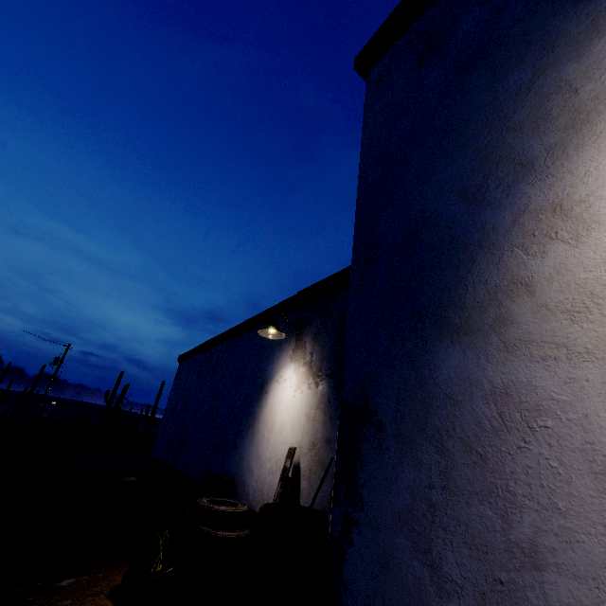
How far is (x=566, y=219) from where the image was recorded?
963 mm

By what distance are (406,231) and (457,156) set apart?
405mm

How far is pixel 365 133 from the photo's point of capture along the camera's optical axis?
2.30m

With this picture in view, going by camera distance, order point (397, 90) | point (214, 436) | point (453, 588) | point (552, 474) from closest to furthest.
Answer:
point (552, 474) → point (453, 588) → point (397, 90) → point (214, 436)

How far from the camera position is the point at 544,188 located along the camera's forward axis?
1053 mm

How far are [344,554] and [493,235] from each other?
4.45 ft

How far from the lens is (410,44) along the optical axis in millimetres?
2229

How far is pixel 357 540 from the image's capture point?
115cm

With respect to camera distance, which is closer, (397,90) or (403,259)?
(403,259)

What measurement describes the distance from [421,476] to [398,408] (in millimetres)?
247

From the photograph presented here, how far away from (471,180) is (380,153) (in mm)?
863

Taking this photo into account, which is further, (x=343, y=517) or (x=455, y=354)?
(x=343, y=517)

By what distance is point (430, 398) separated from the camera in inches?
44.1

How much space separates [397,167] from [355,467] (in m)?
1.63

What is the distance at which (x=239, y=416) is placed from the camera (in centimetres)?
589

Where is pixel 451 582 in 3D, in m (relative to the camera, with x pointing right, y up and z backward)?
(0.42, -0.80, -0.87)

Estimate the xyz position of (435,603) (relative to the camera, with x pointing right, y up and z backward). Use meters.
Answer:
(0.38, -0.87, -0.88)

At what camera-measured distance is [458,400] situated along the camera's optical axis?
1.03 m

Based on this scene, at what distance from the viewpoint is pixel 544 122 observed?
3.75 ft

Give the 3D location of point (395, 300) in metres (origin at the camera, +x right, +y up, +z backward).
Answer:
(0.44, 0.01, -1.44)

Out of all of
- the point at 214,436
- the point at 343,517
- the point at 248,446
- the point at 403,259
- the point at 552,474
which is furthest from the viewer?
the point at 214,436

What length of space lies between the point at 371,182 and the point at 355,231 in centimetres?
36
